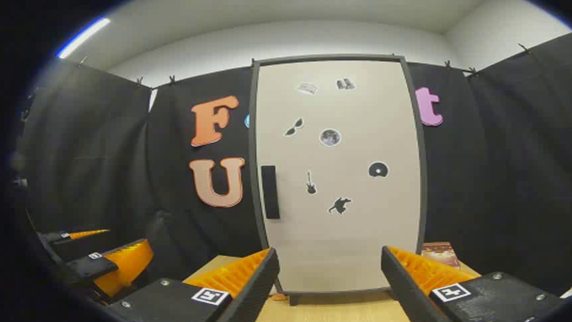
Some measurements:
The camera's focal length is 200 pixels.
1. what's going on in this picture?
a robot's orange and black grippers are in front of a pale door with a dark frame and handle, decorated with stickers, with black curtains and colorful letters behind it.
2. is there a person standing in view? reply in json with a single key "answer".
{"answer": "no"}
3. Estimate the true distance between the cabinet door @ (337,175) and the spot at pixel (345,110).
~13.4cm
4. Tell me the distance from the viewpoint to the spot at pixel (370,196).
~33.1cm
